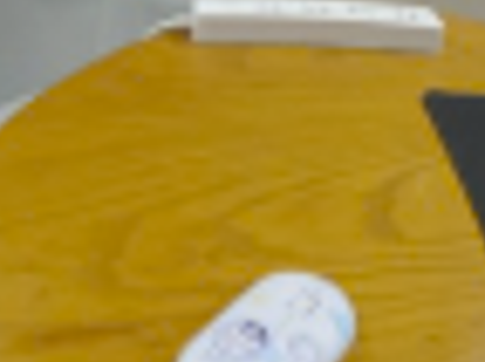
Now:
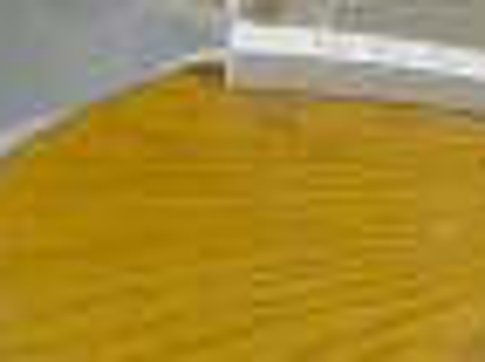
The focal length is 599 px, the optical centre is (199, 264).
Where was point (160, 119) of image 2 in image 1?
[147, 69]
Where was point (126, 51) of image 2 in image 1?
[108, 30]
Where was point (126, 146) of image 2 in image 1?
[124, 88]
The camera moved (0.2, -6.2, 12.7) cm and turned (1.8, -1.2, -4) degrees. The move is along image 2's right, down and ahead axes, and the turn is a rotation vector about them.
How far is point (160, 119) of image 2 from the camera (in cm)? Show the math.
Match in image 1: (147, 69)
Lens distortion: too large to triangulate
Estimated depth ≈ 36.2 cm
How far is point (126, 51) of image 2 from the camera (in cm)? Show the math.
Match in image 1: (108, 30)
Lens distortion: too large to triangulate
Estimated depth ≈ 88.3 cm
